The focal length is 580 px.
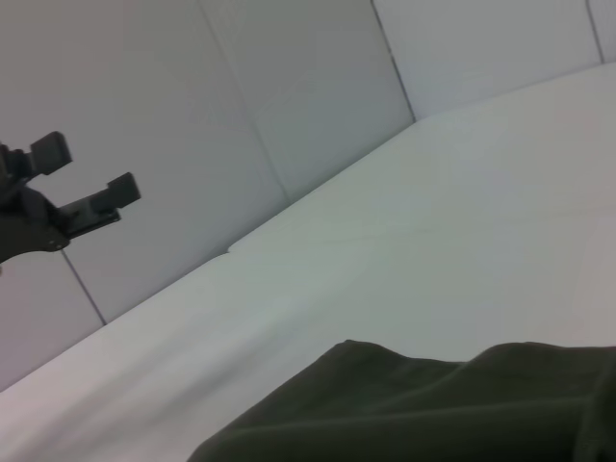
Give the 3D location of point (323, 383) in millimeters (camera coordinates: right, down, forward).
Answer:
(7, 102, 397)

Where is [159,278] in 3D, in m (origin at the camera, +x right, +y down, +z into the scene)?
(-0.234, 0.070, 0.888)

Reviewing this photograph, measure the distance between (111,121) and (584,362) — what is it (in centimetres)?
73.8

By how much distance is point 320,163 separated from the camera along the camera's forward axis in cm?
111.8

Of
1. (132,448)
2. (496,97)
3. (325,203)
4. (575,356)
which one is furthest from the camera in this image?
(496,97)

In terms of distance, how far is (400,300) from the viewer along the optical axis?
0.476m

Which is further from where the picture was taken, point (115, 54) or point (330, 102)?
point (330, 102)

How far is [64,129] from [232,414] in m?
0.554

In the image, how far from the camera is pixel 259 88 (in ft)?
3.388

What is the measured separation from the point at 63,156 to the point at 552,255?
1.157ft

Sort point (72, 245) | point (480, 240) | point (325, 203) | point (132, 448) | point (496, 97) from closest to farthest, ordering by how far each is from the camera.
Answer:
point (132, 448) < point (480, 240) < point (72, 245) < point (325, 203) < point (496, 97)

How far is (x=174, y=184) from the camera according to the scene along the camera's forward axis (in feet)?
3.000

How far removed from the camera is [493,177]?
0.681m

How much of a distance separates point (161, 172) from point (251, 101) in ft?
0.727

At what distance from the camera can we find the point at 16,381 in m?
0.751

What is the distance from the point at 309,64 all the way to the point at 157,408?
0.788 m

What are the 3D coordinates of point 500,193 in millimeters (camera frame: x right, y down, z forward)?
(197, -41, 615)

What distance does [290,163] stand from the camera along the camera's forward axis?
3.511ft

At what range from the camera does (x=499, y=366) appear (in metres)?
0.326

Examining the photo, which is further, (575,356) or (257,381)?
(257,381)

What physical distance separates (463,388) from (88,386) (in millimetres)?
443

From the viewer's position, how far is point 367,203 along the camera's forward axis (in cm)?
82.8
